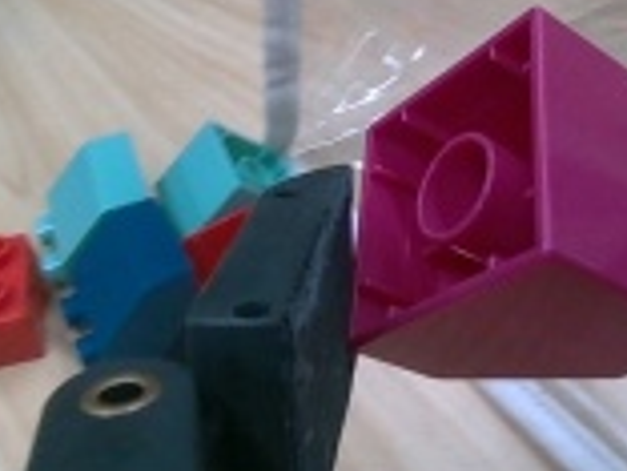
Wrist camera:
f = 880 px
d(the point at 504,444, the point at 255,263) (cm): 16.3
d(the point at 178,90, the point at 468,307) (cm): 26.6
d(the point at 488,30, the point at 299,50) (cm): 11.8
the point at 504,444 z distance from camera (cm): 22.7
farther of the point at 488,30 and the point at 468,307: point at 488,30
farther target (the point at 255,263, the point at 299,50): point at 299,50
